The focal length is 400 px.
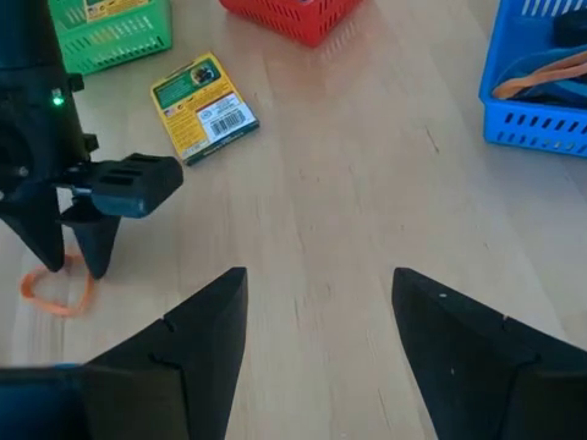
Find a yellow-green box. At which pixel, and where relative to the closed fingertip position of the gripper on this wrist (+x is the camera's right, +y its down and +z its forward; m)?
(202,104), offset (-0.091, -0.121, 0.243)

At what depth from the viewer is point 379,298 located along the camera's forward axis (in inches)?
10.17

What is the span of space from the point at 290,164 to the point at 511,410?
0.882 ft

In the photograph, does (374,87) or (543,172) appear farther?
(374,87)

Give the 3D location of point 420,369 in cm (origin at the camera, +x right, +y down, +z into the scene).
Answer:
(2.9, 3.4, 9.1)

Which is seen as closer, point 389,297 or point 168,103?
point 389,297

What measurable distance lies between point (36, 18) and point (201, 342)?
0.232 m

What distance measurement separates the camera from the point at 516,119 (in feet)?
0.812

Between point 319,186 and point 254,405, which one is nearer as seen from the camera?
point 254,405

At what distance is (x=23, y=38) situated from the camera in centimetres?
20.8

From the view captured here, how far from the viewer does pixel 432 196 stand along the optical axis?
281mm

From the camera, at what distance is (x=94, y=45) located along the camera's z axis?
382 mm

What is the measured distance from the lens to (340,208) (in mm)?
292

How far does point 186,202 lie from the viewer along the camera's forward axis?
0.322m

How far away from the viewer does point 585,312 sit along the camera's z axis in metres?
0.231

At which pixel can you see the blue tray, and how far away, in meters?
(583, 73), 0.268 meters

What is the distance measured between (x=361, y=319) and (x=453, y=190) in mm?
112

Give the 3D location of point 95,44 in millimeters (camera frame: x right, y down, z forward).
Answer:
(-193, -171, 381)

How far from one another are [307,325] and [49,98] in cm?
20.7
